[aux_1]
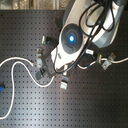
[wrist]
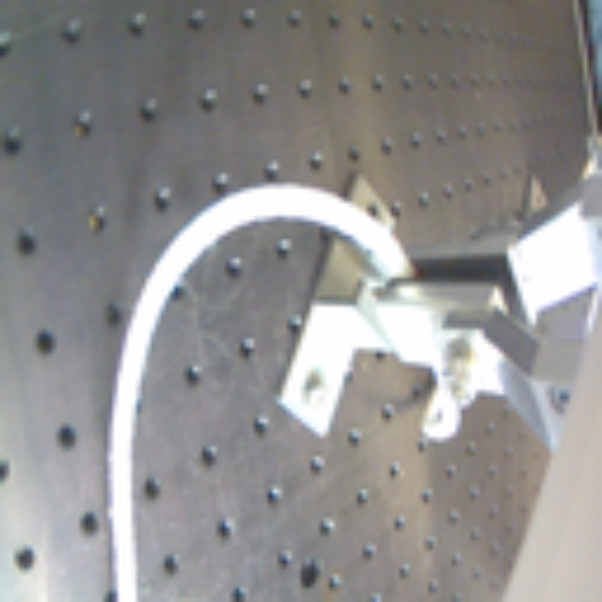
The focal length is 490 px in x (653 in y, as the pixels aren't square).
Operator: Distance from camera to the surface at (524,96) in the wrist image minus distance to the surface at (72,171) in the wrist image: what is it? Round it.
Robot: Roughly 20 cm.
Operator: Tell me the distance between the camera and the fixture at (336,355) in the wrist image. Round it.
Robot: Roughly 22 cm.
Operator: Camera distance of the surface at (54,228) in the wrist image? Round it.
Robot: Roughly 15 cm.
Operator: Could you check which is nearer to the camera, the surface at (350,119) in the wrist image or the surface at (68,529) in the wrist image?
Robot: The surface at (68,529) in the wrist image.
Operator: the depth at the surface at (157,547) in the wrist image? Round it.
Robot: Roughly 17 cm.
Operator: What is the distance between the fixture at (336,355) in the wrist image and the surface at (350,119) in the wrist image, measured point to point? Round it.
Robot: Roughly 8 cm.
